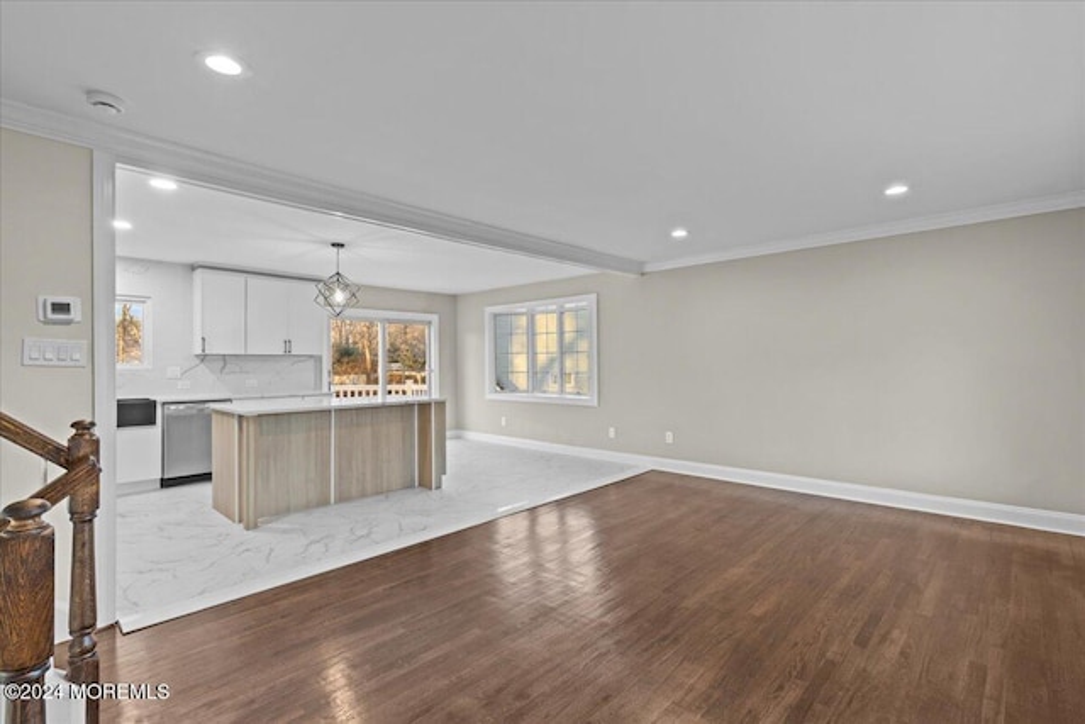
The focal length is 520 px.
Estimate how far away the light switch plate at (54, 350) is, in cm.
246.9
